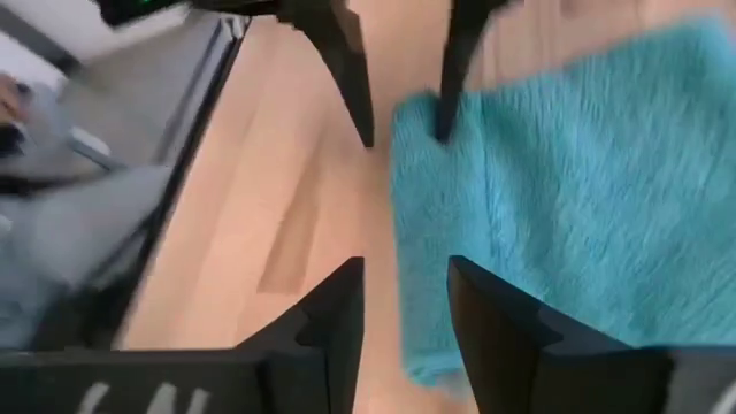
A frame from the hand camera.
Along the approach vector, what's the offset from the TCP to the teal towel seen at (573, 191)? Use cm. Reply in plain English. Estimated 5.4 centimeters.
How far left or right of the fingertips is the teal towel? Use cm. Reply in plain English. Roughly 7.4 centimeters right for the teal towel.
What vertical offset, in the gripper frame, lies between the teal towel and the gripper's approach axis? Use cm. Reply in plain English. Roughly 0.7 centimeters up.
